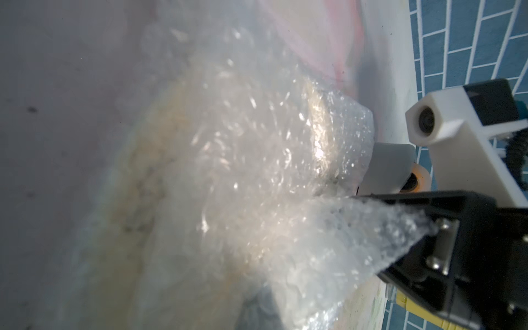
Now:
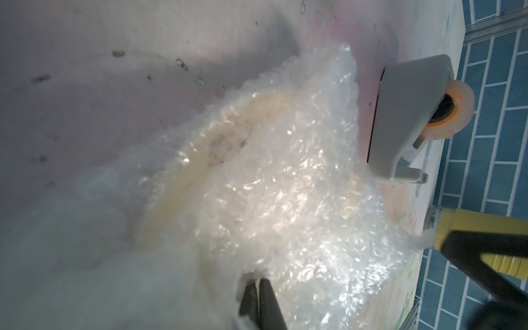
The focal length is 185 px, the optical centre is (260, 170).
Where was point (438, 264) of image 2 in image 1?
[398, 322]
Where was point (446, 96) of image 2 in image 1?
[412, 174]
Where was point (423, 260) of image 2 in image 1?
[385, 317]
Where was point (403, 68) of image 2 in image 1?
[382, 147]
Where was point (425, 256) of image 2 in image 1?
[386, 314]
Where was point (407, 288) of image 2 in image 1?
out of view
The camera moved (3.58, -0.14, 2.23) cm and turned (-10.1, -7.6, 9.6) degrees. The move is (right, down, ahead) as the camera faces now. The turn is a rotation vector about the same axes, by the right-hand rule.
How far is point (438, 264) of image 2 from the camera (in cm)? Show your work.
Match in image 1: (398, 322)
Lens distortion: small, but non-square pixels can throw off triangulation
Depth by eye ≈ 55.9 cm
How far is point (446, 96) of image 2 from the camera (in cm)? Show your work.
Match in image 1: (412, 174)
Lens distortion: small
With the camera's turn undone = (412, 174) rotated by (10.1, 7.6, -9.6) degrees = (459, 107)
Disparity in x = 459 - 446 = 13 px
Pixels from centre = 459 - 260 = 199 px
Depth = (focal length * move right - pixels from centre * move ahead) / disparity = (185 * 3.58 - 199 * 2.23) / 13 = (662.3 - 443.77) / 13 = 218.53 / 13 = 16.8 cm
